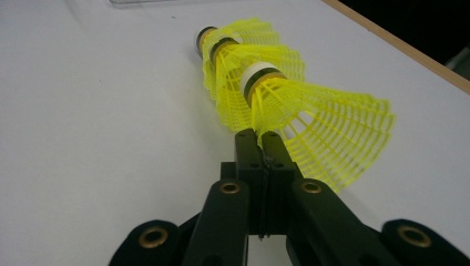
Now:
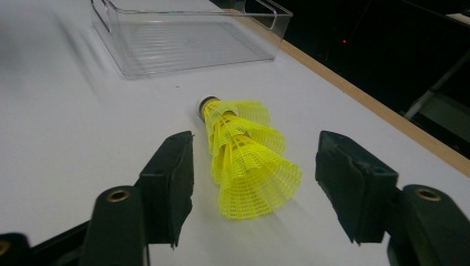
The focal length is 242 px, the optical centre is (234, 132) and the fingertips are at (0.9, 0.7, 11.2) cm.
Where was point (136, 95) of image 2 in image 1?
[125, 24]
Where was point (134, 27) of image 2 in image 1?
out of view
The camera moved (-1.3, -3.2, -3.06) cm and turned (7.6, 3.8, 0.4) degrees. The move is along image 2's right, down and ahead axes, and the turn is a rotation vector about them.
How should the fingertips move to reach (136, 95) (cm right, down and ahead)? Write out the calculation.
Match in image 1: (125, 24)
Lens distortion: small
With the camera's turn undone = (125, 24) rotated by (-7.6, -3.8, -0.4) degrees = (110, 59)
Disparity in y = 59 - 95 = -36 px
Pixels from centre = 59 - 132 = -73 px
Depth = (focal length * move down - pixels from centre * move ahead) / disparity = (242 * (-3.2) - (-73) * (-3.06)) / (-36) = (-774.4 - 223.38) / (-36) = -997.78 / (-36) = 27.7 cm
Right of the camera = (x - centre x) * depth / focal length = (136 - 234) * 27.7 / 242 = -11.2 cm
Down from the camera = (y - centre y) * depth / focal length = (95 - 132) * 27.7 / 242 = -4.2 cm
Offset = (right, down, depth) - fingertips = (-11.2, -4.2, 27.7) - (0.9, 0.7, 11.2) = (-12.1, -4.9, 16.5) cm
Between the fingers? no
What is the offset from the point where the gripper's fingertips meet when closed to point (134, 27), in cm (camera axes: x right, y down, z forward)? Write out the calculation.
Match in image 1: out of view, so can't triangulate
Estimated depth ≈ 24.7 cm
Right of the camera ≈ -10.3 cm
Down from the camera ≈ -10.9 cm
Offset = (right, down, depth) - fingertips = (-10.3, -10.9, 24.7) - (0.9, 0.7, 11.2) = (-11.2, -11.6, 13.5) cm
Between the fingers? no
